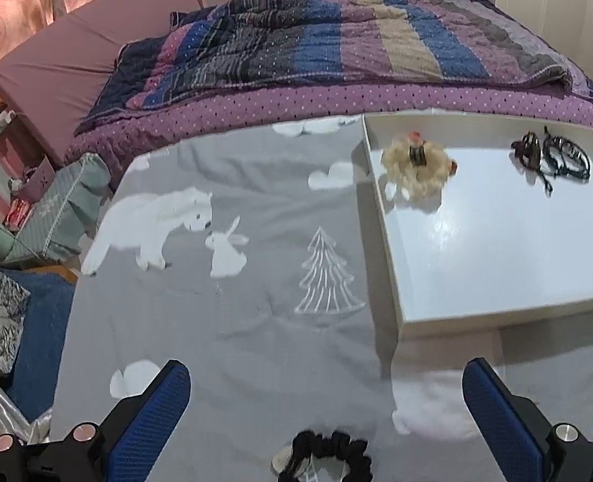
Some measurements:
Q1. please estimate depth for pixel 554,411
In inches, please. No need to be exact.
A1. Roughly 7 in.

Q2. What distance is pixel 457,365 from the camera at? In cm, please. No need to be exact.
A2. That's 21 cm.

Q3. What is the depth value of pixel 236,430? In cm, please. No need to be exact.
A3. Pixel 236,430 sits about 20 cm away.

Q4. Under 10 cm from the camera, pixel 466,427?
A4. No

